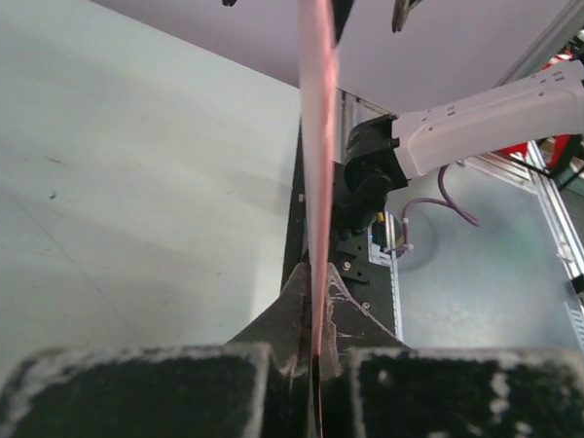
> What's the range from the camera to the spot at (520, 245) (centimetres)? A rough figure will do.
72 centimetres.
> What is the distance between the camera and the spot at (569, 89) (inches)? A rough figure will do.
15 inches.
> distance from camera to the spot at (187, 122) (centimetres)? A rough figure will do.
58 centimetres.
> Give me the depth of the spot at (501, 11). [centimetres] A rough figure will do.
64 centimetres.
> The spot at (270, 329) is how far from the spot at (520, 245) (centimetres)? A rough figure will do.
75 centimetres.
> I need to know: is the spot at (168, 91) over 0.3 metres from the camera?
Yes.
